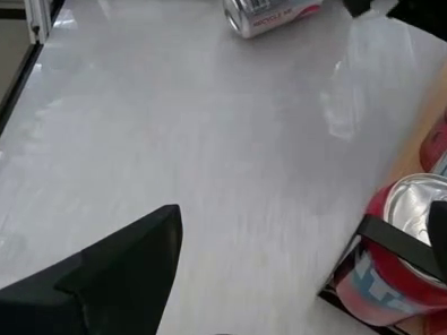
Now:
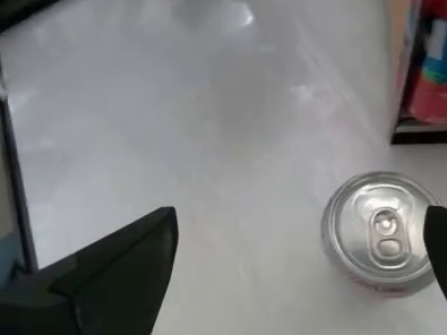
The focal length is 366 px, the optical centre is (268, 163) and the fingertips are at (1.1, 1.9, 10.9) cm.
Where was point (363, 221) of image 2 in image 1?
out of view
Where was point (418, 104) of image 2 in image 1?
[342, 291]
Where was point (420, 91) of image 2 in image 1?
[345, 283]
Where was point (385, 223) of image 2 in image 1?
out of view
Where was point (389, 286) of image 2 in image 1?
out of view
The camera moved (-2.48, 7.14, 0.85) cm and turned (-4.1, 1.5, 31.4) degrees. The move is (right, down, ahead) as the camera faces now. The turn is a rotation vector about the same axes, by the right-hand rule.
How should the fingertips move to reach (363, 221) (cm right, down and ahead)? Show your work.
Match in image 1: out of view, so can't triangulate
Depth ≈ 17.6 cm
Right of the camera = (x - centre x) · depth / focal length = (363 - 268) · 17.6 / 366 = 4.6 cm
Down from the camera = (y - centre y) · depth / focal length = (221 - 163) · 17.6 / 366 = 2.8 cm
From the fingertips = (right, down, depth) - fingertips = (4.6, 2.8, 17.6) - (1.1, 1.9, 10.9) = (3.5, 0.9, 6.7) cm
Between the fingers? no
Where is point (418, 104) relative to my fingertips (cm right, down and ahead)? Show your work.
Match in image 1: (342, 291)
Lens distortion: small
With the camera's turn undone = (342, 291) rotated by (4.1, -1.5, -31.4) degrees = (379, 210)
Shift in y = 210 - 104 = 106 px
Pixels from centre = 210 - 163 = 47 px
Depth = (focal length · move down - pixels from centre · move ahead) / shift = (366 · 7.14 - 47 · 0.85) / 106 = (2613.24 - 39.95) / 106 = 2573.29 / 106 = 24.3 cm
Right of the camera = (x - centre x) · depth / focal length = (418 - 268) · 24.3 / 366 = 10.0 cm
Down from the camera = (y - centre y) · depth / focal length = (104 - 163) · 24.3 / 366 = -3.9 cm
From the fingertips = (right, down, depth) - fingertips = (10.0, -3.9, 24.3) - (1.1, 1.9, 10.9) = (8.9, -5.8, 13.4) cm
Between the fingers? no
